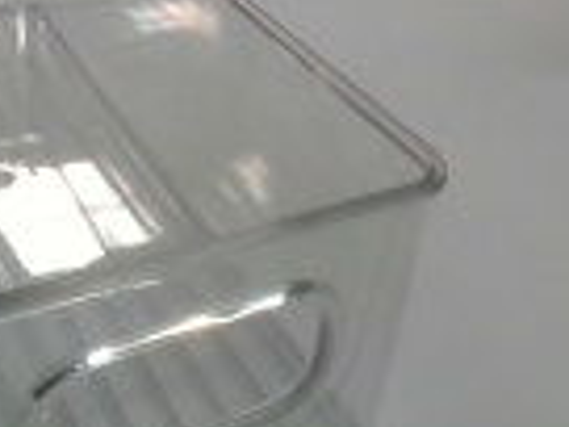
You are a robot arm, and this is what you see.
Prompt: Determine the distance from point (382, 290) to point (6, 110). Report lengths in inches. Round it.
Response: 7 in.

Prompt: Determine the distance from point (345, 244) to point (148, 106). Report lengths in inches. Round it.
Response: 5 in.

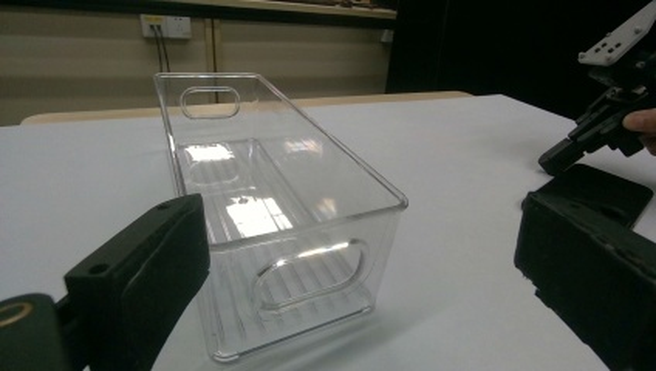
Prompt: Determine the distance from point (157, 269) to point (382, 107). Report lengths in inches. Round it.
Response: 20 in.

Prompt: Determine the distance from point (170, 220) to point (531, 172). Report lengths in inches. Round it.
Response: 17 in.

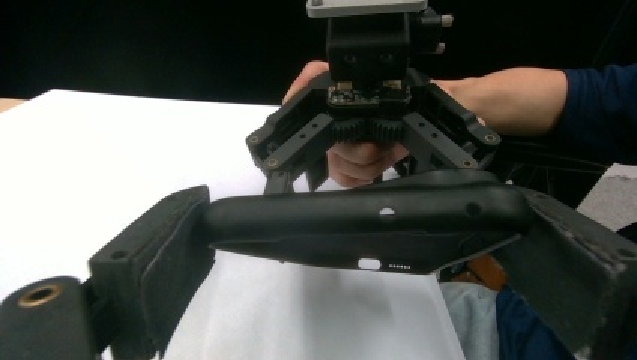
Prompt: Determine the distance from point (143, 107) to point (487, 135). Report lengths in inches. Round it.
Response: 18 in.

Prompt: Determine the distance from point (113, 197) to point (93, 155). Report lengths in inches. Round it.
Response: 4 in.

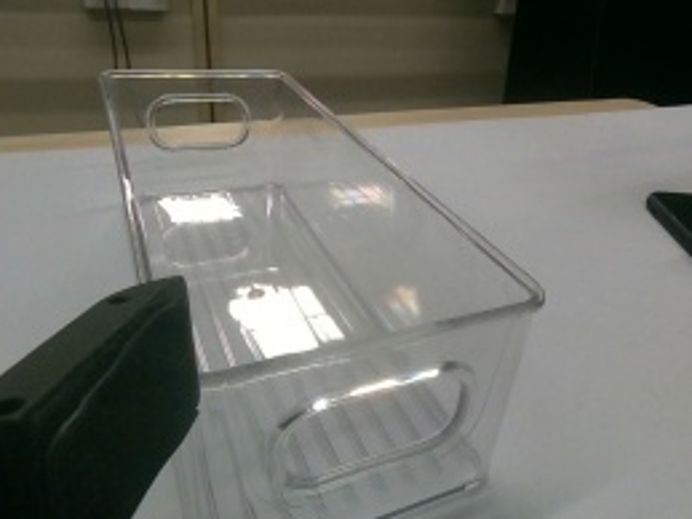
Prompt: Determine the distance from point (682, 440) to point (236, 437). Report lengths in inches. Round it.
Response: 7 in.

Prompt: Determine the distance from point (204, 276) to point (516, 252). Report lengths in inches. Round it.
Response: 7 in.

